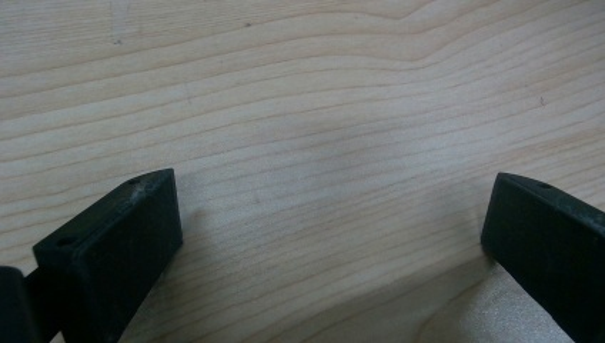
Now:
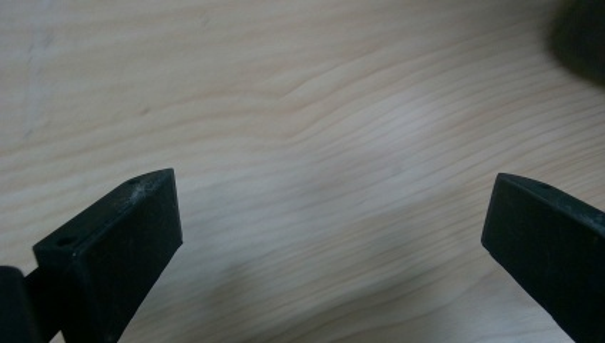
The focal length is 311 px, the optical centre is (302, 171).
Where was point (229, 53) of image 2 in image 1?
out of view
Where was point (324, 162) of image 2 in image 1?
[458, 88]
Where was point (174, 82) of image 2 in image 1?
out of view
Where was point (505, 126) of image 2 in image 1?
out of view
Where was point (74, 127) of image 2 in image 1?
[170, 37]
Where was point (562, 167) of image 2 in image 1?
out of view
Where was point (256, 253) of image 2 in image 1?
[395, 178]
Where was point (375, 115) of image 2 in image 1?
[508, 43]
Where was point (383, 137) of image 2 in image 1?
[520, 67]
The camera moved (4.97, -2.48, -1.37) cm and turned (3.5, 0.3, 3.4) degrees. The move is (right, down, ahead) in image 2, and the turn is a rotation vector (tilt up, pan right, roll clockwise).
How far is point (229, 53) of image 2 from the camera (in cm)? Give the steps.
Same point in image 1: out of view, so can't triangulate
Depth by eye ≈ 17.2 cm
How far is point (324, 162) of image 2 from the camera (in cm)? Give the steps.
Same point in image 1: (458, 88)
Lens distortion: small
With the camera's turn undone = (458, 88) rotated by (-3.5, -0.3, -3.4) degrees = (449, 99)
Shift in x = 449 − 324 = 125 px
Pixels from centre = 449 − 302 = 147 px
Depth = (focal length × move right − pixels from centre × move ahead) ÷ shift = (311 × 4.97 − 147 × (-1.37)) ÷ 125 = (1545.67 − (-201.39)) ÷ 125 = 1747.06 ÷ 125 = 14.0 cm
